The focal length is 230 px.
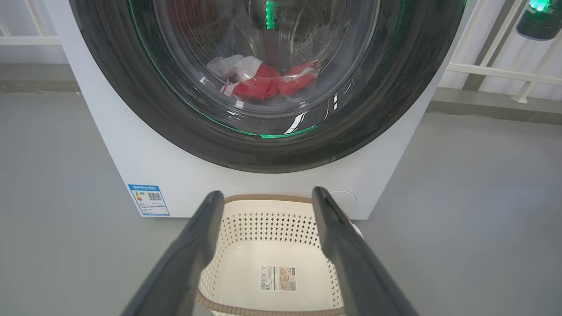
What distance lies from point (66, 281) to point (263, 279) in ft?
1.301

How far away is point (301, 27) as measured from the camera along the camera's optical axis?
37.4 cm

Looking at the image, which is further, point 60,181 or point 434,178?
point 434,178

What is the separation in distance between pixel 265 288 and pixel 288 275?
2.16 inches

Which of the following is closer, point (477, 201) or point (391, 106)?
point (391, 106)

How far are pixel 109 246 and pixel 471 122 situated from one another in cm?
159.5

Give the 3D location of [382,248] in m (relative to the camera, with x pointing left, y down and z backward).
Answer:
(-0.246, 0.219, -0.552)

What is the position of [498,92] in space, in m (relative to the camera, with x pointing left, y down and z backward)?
(-1.359, -0.407, -1.377)

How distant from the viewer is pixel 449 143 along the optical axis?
3.238 ft

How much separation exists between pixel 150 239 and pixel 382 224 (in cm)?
58.2

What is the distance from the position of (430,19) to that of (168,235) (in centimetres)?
62.2

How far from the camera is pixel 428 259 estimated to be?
54.0 centimetres

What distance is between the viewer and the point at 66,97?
3.157 feet

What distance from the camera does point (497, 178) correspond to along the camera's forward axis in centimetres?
81.8

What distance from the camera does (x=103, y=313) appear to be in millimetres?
389

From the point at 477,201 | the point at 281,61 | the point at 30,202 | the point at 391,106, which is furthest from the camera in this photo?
the point at 477,201

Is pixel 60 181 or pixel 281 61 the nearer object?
pixel 281 61

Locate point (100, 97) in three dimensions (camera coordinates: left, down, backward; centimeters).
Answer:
(29.1, -9.8, -34.5)

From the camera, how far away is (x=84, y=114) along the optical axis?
0.886m

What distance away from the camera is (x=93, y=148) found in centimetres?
73.8

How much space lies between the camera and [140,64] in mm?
301

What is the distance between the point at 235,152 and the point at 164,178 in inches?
7.48

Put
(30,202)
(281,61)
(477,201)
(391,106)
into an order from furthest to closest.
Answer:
(477,201) → (30,202) → (281,61) → (391,106)
